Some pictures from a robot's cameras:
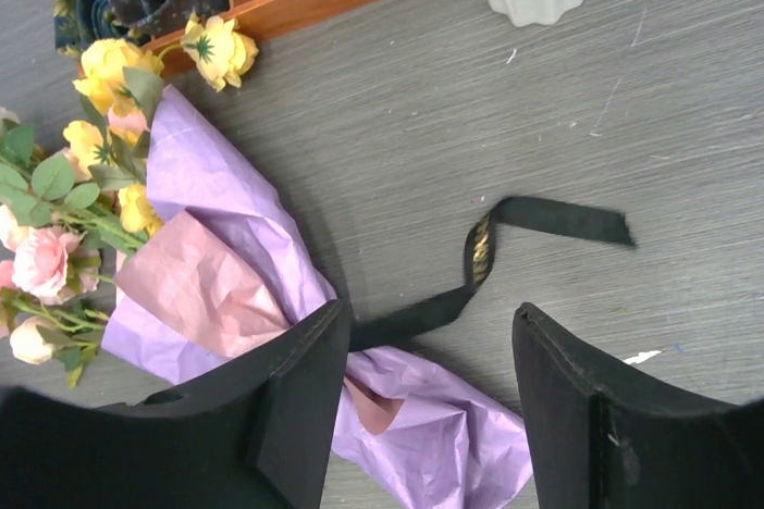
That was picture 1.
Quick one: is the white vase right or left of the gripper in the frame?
right
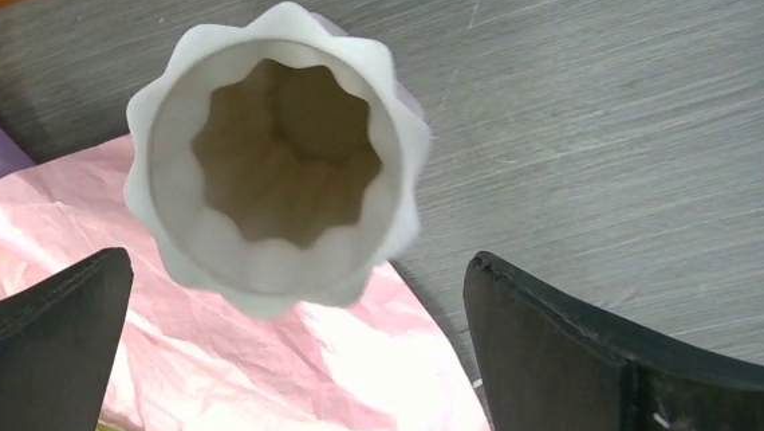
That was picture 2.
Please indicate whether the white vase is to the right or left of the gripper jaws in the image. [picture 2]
left
